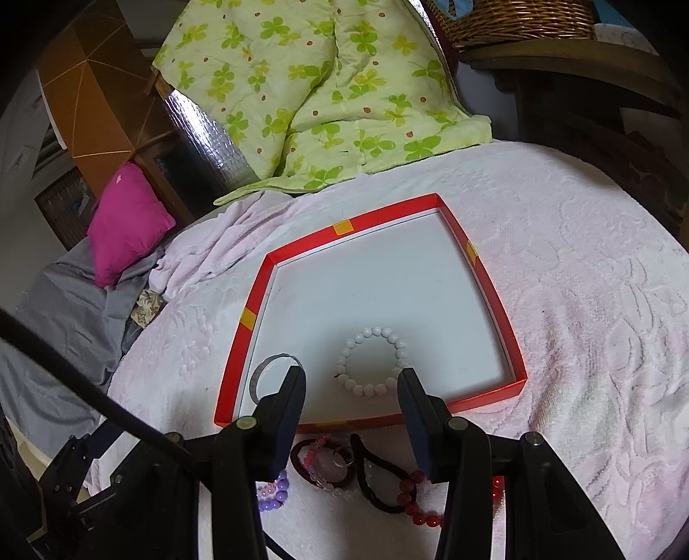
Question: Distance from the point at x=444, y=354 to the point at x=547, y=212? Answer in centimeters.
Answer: 25.1 cm

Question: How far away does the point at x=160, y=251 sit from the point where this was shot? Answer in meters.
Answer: 0.656 m

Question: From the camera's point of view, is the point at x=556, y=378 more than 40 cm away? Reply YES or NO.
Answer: NO

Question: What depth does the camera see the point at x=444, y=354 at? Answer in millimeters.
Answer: 205 mm

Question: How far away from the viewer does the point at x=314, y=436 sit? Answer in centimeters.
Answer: 20.2 cm

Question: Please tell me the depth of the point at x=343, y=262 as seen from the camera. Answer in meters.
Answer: 0.336 m

